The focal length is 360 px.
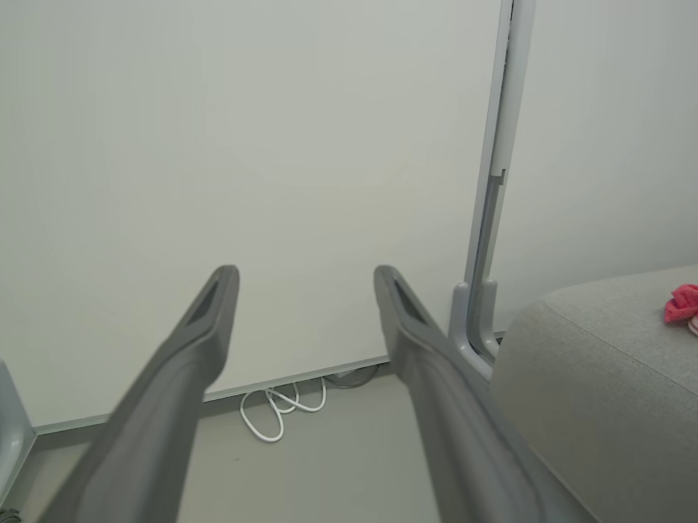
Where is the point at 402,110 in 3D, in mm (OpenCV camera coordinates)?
(99, -282, 661)

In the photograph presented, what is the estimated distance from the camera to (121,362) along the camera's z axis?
638mm

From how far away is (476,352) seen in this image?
3.108ft

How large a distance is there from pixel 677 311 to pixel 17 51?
948 mm

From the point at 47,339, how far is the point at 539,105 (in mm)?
1061

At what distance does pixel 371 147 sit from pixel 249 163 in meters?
0.230

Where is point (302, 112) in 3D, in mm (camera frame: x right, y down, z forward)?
(-79, -256, 597)

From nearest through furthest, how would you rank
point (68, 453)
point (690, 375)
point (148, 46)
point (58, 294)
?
1. point (690, 375)
2. point (148, 46)
3. point (58, 294)
4. point (68, 453)

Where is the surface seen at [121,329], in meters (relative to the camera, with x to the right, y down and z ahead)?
(-0.417, 0.126, 0.617)

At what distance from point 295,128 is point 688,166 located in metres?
1.114

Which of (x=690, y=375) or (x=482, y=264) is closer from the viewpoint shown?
(x=690, y=375)

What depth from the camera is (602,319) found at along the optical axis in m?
0.525

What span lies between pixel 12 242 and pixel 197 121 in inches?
13.88

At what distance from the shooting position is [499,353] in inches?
26.15

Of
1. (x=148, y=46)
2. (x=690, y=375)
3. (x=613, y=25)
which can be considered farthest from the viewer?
(x=613, y=25)

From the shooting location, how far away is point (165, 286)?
61.7 centimetres

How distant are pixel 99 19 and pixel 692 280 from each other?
1.005 metres

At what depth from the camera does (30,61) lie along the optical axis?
0.433 m

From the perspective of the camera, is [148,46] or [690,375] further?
[148,46]

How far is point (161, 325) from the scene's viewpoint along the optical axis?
0.640 metres

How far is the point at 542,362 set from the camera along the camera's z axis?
22.14 inches

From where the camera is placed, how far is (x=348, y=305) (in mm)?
778

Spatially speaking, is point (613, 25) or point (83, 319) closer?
point (83, 319)
